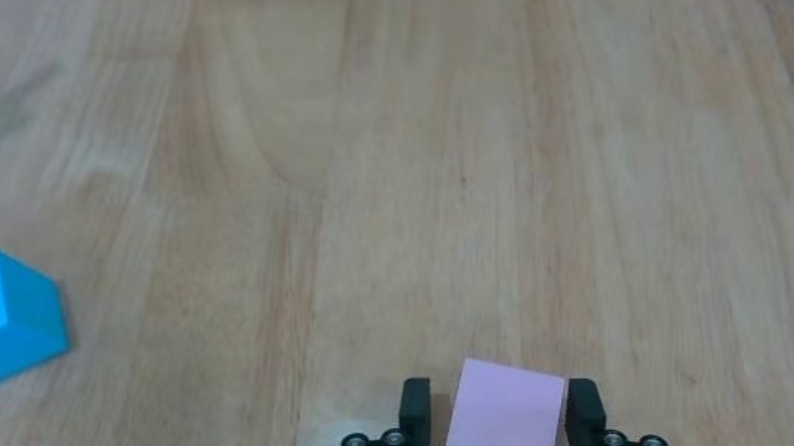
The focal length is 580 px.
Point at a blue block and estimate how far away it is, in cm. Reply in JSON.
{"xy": [27, 323], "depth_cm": 19.0}
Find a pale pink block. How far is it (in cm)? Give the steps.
Pixel: (506, 418)
Endpoints: (454, 410), (555, 431)
Size in the image = √((555 − 454)² + (431 − 410)²) = 103 px
Physical size ≈ 2.9 cm
Depth = focal length × physical size ÷ size in the image = 580 × 2.9 ÷ 103 = 16.3 cm
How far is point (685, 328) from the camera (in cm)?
20.5
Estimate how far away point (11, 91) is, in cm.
26.0
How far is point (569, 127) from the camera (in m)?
0.243
